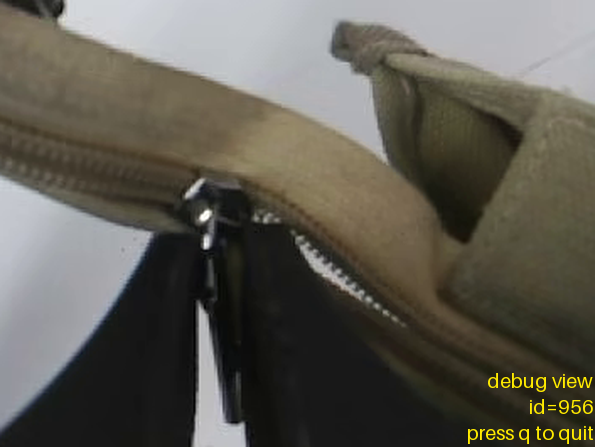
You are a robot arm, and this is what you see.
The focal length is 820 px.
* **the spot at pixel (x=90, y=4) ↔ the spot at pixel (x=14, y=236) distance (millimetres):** 131
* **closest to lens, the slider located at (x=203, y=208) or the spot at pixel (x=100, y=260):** slider located at (x=203, y=208)
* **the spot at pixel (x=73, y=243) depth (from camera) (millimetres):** 410
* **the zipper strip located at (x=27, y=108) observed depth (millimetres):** 102
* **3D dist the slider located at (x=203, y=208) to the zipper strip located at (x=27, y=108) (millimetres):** 27
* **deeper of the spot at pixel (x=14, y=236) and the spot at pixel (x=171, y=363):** spot at pixel (x=14, y=236)
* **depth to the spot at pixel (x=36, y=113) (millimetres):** 102
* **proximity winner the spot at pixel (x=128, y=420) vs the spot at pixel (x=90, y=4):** spot at pixel (x=128, y=420)
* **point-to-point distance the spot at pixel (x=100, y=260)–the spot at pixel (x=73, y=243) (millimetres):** 20
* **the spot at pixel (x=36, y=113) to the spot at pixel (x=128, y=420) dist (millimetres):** 45
